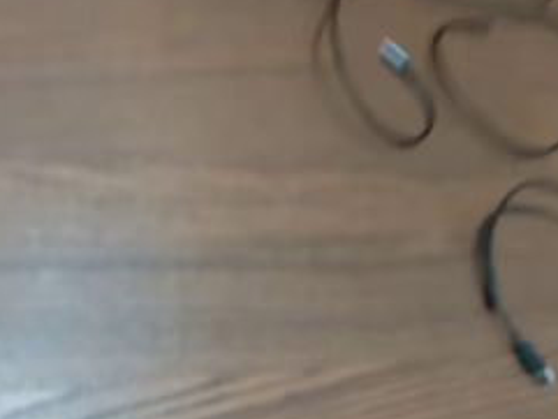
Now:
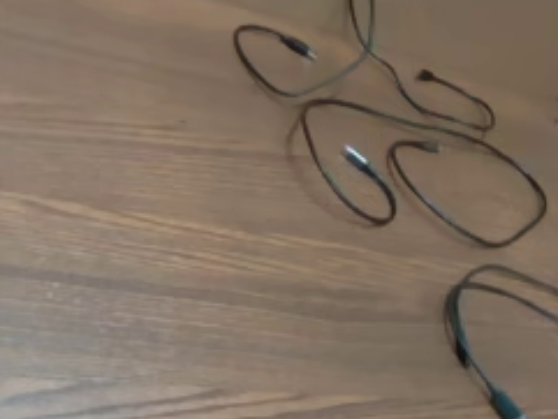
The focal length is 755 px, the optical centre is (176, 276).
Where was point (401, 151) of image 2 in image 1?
[447, 39]
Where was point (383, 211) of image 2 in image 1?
[418, 126]
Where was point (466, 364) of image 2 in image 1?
[493, 309]
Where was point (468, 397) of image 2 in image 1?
[492, 348]
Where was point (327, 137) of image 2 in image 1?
[361, 32]
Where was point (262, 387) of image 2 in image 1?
[270, 368]
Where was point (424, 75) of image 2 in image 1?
out of view
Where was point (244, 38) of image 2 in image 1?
out of view
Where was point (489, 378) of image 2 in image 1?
[516, 324]
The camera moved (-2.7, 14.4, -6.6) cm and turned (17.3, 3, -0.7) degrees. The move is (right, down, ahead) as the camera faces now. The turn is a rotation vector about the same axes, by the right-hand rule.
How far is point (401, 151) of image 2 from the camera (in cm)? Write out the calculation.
In image 1: (447, 39)
Lens distortion: small
With the camera's turn undone = (447, 39) rotated by (-17.3, -3, 0.7) degrees = (393, 279)
Disparity in y = 279 - 151 = 128 px
Pixels from centre = 279 - 276 = 3 px
Depth = (focal length × move down - pixels from centre × move ahead) / disparity = (755 × 14.4 - 3 × (-6.6)) / 128 = (10872 - (-19.8)) / 128 = 10891.8 / 128 = 85.1 cm
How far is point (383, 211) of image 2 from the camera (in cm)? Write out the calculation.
In image 1: (418, 126)
Lens distortion: small
With the camera's turn undone = (418, 126) rotated by (-17.3, -3, 0.7) degrees = (372, 359)
Disparity in y = 359 - 211 = 148 px
Pixels from centre = 359 - 276 = 83 px
Depth = (focal length × move down - pixels from centre × move ahead) / disparity = (755 × 14.4 - 83 × (-6.6)) / 148 = (10872 - (-547.8)) / 148 = 11419.8 / 148 = 77.2 cm
